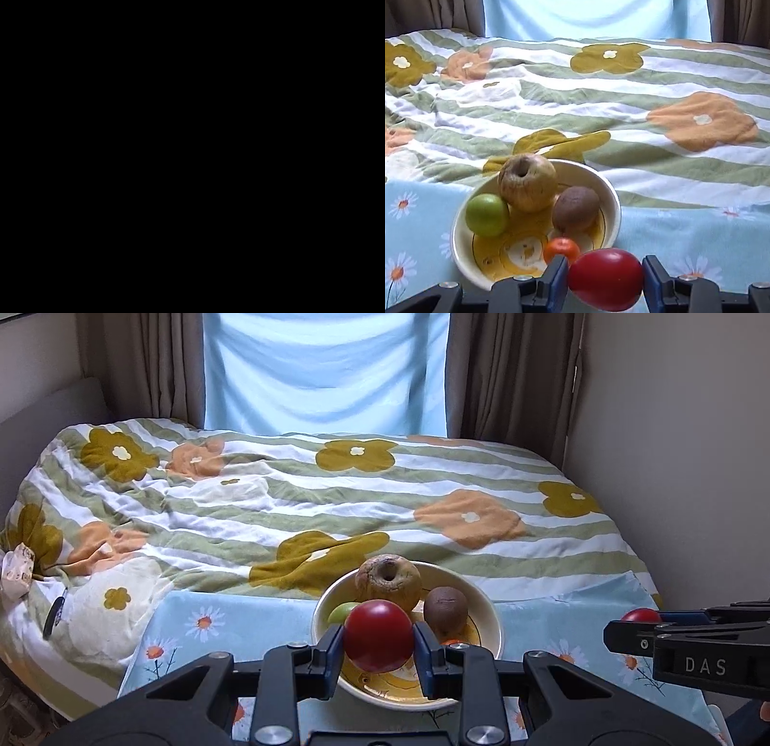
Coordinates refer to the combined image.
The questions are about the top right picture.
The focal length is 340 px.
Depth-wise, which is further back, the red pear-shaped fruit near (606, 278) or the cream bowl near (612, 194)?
cream bowl
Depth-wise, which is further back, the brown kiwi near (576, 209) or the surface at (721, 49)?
surface at (721, 49)
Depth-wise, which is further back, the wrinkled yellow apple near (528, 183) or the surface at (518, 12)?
surface at (518, 12)
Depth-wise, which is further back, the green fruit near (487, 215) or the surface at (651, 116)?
surface at (651, 116)
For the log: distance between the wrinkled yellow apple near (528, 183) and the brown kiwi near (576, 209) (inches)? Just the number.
2.4
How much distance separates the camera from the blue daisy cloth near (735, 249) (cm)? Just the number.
34.0
